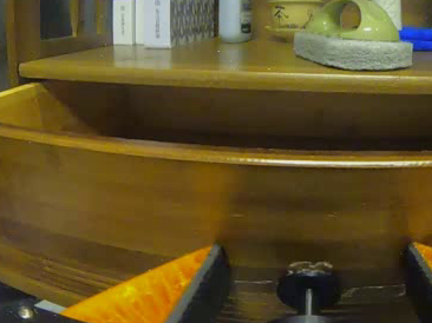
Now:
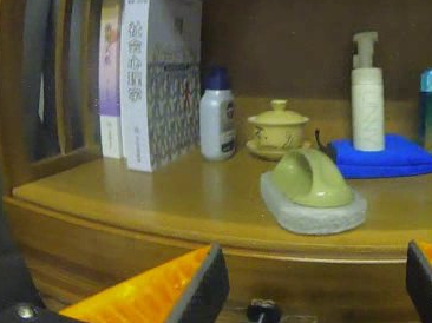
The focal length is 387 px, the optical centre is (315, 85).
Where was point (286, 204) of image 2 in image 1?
[333, 40]
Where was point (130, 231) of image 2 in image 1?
[150, 81]
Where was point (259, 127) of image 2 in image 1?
[279, 7]
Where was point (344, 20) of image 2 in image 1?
out of view
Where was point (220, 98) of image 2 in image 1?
out of view
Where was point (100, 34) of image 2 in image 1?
out of view
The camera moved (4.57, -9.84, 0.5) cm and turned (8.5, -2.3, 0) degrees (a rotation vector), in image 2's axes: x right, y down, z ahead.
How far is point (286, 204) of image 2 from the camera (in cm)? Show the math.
In image 1: (333, 40)
Lens distortion: too large to triangulate
Estimated depth ≈ 29.4 cm
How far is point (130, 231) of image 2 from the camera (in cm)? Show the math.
In image 1: (150, 81)
Lens distortion: too large to triangulate
Estimated depth ≈ 26.7 cm
